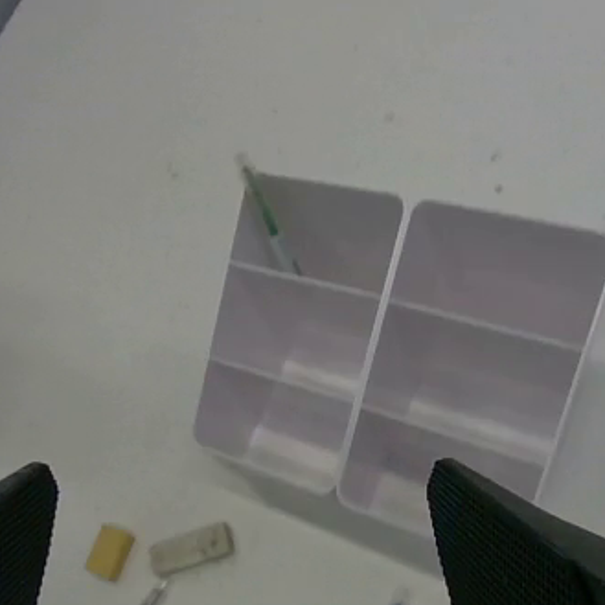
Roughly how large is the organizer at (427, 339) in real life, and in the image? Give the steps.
Physical size ≈ 19.5 cm
Edges: (215, 337), (565, 411)
Size in pixels = √((565 − 215)² + (411 − 337)²) = 358 px
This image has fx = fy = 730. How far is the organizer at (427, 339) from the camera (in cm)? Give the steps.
Depth = focal length × physical size ÷ size in pixels = 730 × 19.5 ÷ 358 = 39.8 cm
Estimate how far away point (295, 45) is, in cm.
60.9
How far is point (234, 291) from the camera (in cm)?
41.3
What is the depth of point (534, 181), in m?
0.483
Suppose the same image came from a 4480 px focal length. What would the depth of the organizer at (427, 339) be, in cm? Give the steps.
Depth = focal length × physical size ÷ size in pixels = 4480 × 19.5 ÷ 358 = 244.0 cm
